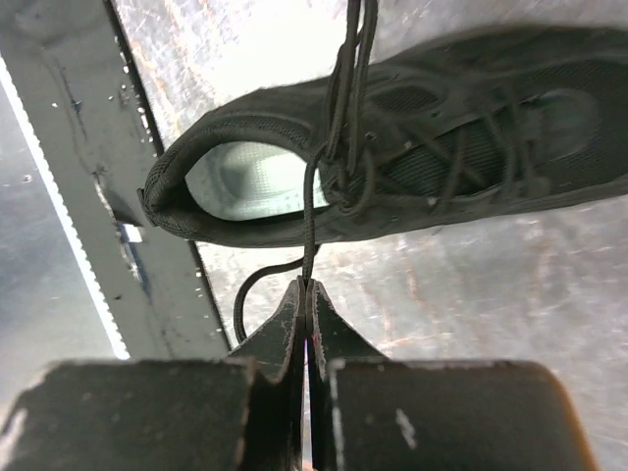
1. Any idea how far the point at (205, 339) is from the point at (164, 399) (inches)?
13.2
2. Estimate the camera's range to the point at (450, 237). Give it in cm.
26.0
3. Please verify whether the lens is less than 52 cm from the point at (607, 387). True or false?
True
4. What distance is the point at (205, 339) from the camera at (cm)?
34.7
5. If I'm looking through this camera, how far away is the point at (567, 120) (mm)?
160
